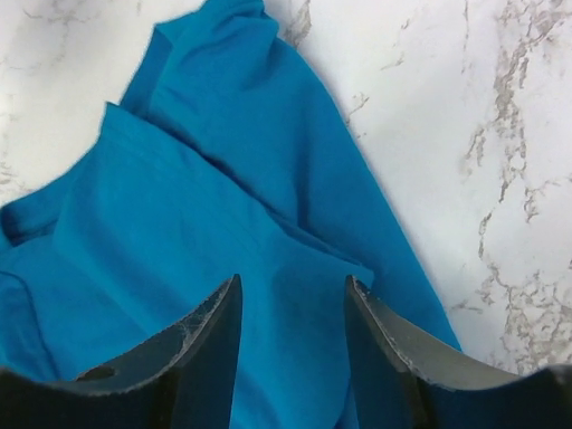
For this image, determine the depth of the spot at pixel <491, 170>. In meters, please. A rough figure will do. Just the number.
0.16
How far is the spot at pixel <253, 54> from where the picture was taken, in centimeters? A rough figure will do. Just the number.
18
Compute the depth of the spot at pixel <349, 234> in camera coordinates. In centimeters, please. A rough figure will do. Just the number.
17
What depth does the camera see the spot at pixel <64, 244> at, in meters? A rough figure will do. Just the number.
0.22
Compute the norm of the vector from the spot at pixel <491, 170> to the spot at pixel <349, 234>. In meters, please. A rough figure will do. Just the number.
0.06
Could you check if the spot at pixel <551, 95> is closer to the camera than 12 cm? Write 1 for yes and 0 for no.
0
